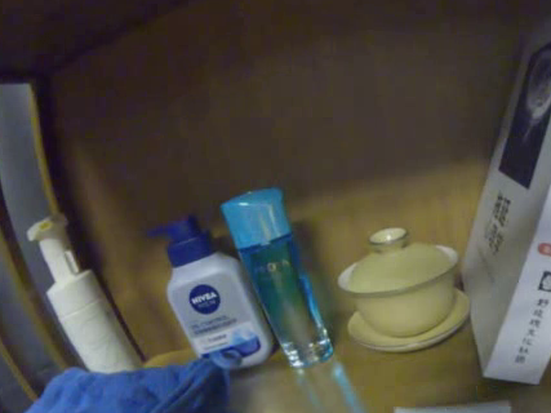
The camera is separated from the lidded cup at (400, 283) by 23.5 cm.
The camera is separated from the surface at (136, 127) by 36.4 cm.
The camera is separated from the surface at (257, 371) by 29.5 cm.
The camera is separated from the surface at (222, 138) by 35.0 cm.
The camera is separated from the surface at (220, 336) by 30.1 cm.
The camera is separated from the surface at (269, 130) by 34.2 cm.
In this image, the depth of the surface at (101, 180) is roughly 37.9 cm.
